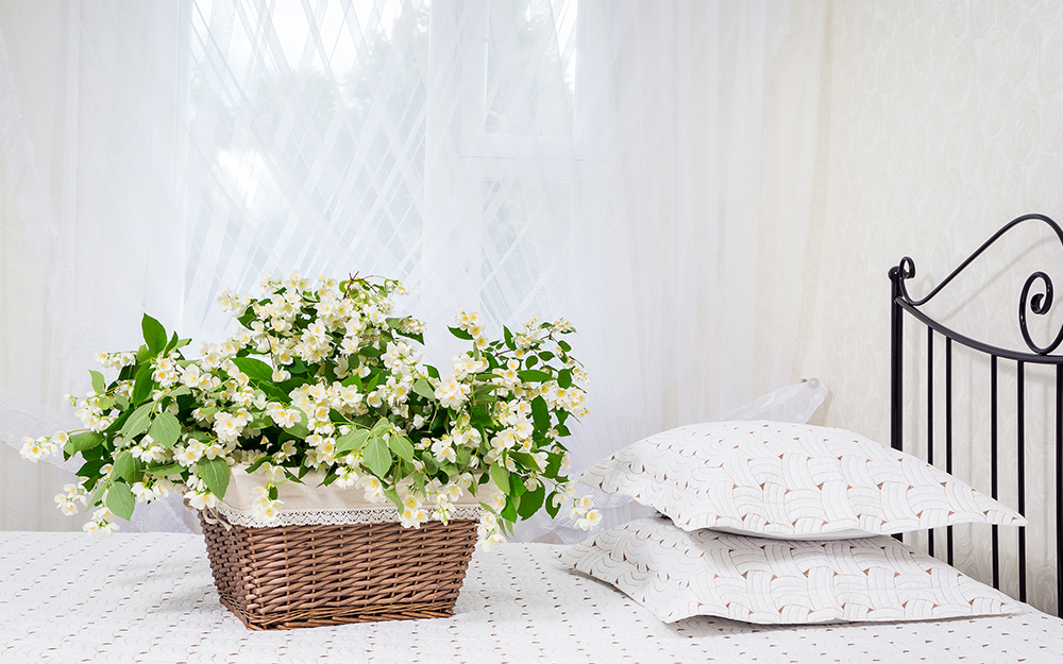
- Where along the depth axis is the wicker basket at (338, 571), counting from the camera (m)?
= 1.583
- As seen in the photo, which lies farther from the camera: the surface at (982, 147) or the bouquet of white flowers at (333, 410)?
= surface at (982, 147)
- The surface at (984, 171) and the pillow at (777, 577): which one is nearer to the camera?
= pillow at (777, 577)
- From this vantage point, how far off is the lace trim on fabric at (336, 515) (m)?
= 1.549
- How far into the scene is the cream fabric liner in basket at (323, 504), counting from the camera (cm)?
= 154.4
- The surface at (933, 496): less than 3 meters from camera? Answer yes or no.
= yes
